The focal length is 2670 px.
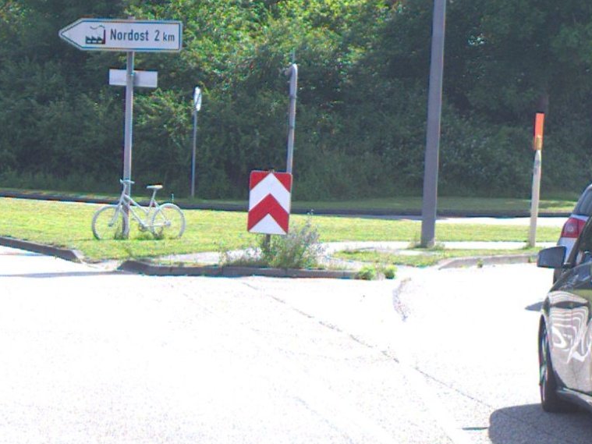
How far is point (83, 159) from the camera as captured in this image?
245 feet

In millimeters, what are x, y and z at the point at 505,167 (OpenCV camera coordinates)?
(5791, -1501, 74484)

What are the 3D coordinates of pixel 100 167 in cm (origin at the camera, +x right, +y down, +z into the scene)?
(-549, -151, 7490)

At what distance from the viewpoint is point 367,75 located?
248 ft

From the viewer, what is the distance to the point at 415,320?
26499mm

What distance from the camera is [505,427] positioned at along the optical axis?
16671 mm

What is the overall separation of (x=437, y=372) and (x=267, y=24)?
5732cm

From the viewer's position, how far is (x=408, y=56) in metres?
77.4

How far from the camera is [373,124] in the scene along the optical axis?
74948mm

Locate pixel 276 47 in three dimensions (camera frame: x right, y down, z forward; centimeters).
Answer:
(-54, -474, 7313)

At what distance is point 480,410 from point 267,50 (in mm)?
58829

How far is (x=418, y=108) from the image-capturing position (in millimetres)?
77680

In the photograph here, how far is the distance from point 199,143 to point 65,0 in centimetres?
796

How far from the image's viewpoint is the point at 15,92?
76.9 metres

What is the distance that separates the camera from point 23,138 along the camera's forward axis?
7530 centimetres
